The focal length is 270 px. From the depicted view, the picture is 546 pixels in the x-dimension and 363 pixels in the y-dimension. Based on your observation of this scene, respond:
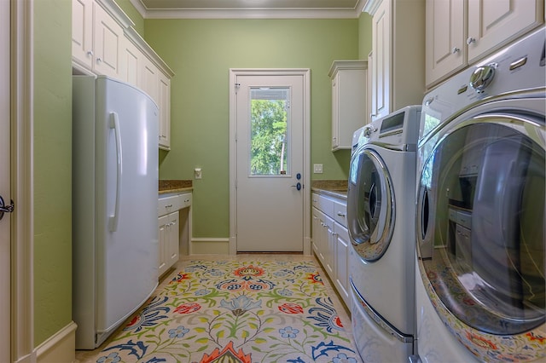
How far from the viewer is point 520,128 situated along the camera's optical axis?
0.52m

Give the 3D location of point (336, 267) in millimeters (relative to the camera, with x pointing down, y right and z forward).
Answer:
(671, 497, 2078)

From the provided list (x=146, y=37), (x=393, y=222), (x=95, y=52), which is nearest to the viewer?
(x=393, y=222)

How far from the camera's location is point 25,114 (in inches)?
44.9

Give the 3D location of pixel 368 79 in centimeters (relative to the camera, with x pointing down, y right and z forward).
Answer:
(-112, 106, 292)

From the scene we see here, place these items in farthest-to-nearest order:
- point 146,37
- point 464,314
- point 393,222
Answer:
point 146,37 → point 393,222 → point 464,314

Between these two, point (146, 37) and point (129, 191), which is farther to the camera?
point (146, 37)

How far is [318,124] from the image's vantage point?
11.2ft

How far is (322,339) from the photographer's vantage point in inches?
63.4

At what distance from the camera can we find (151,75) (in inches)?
113

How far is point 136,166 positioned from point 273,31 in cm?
260

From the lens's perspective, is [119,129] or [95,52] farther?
[95,52]

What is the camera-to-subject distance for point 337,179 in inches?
134

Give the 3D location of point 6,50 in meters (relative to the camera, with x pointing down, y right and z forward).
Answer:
(-0.54, -1.09, 1.09)

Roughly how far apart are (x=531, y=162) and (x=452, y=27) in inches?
47.4

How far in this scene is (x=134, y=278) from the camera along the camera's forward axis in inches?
67.0

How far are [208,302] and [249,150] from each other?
1.91 meters

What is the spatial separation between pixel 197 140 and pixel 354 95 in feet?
6.53

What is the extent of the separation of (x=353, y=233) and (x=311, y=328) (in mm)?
760

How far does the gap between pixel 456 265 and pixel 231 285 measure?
2.06 m

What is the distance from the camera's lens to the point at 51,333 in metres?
1.29

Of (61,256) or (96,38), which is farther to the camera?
(96,38)

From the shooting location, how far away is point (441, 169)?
2.54ft
